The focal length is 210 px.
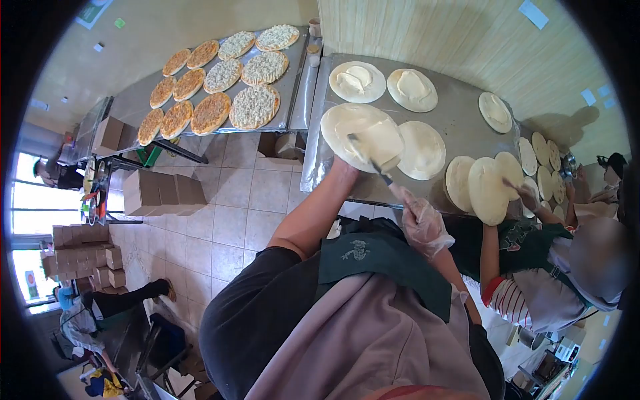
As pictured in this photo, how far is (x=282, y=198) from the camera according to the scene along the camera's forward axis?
136.6 cm

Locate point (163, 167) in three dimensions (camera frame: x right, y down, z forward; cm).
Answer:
(-149.6, -40.1, 144.9)

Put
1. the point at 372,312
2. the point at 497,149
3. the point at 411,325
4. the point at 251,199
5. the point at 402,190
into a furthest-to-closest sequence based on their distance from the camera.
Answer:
the point at 251,199, the point at 497,149, the point at 402,190, the point at 372,312, the point at 411,325

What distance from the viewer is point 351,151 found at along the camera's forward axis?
1.262 feet

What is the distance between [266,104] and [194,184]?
1070mm

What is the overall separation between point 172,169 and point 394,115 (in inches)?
70.27

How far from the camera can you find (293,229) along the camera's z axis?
0.386 meters

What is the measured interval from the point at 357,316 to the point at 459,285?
0.261 m

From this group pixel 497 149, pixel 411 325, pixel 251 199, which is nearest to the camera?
pixel 411 325

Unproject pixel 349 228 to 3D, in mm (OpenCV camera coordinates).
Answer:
(66, 47, 529)

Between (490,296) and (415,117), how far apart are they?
63.1cm

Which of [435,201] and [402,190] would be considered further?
[435,201]

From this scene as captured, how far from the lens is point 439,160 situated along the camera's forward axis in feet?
1.944

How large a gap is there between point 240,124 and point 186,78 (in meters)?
0.513

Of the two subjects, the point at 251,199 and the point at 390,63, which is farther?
the point at 251,199

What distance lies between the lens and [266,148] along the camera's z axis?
1.206 metres

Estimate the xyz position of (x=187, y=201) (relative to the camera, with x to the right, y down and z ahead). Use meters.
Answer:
(-0.956, -0.064, 1.201)

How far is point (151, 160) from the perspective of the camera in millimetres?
1411

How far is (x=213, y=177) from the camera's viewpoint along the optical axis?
4.720 ft

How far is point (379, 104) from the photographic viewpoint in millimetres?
623

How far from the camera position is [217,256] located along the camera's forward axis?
1.411 meters

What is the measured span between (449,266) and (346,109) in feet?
1.318

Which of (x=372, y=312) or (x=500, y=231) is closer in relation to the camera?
(x=372, y=312)
